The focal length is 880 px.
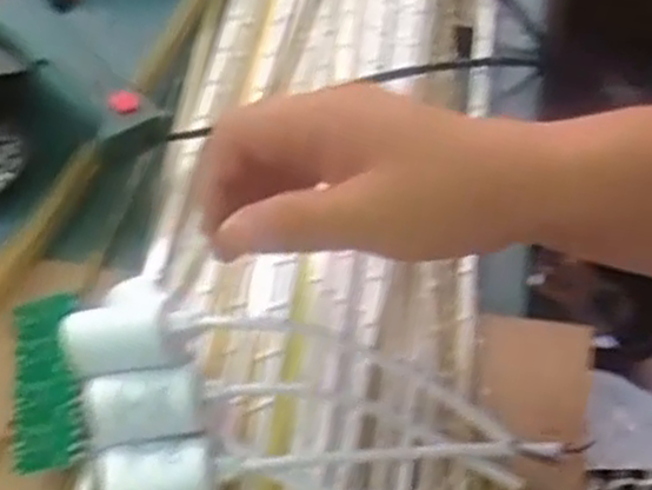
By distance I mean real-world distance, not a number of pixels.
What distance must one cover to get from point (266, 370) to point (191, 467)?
65 mm

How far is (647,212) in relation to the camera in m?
0.326

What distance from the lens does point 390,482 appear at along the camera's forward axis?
36.2 cm

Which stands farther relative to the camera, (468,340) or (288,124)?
(468,340)

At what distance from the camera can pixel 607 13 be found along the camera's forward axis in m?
1.479

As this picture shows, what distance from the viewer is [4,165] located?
495 mm

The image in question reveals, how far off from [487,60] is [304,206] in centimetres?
22.2

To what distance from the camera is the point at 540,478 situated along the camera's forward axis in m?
0.373

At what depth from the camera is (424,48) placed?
506 mm

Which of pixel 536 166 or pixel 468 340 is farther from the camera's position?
pixel 468 340

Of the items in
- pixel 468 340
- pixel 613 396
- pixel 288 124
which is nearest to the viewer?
pixel 288 124

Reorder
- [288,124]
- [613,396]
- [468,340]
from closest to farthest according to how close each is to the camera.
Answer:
[288,124]
[468,340]
[613,396]

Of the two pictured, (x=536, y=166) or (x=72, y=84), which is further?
(x=72, y=84)

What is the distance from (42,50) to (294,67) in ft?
0.432

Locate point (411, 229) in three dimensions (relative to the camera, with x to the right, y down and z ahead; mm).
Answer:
(29, -5, 314)

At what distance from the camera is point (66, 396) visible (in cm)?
37.6

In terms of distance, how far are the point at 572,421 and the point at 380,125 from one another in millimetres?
171

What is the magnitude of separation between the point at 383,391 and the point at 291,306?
6.8cm

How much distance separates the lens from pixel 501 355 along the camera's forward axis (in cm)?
40.8

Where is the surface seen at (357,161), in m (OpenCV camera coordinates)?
(0.010, -0.028, 0.312)

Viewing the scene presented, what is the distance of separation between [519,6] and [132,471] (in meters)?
0.344

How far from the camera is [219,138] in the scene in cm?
32.8

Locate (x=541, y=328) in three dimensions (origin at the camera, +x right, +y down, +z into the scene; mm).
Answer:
(100, 40, 418)
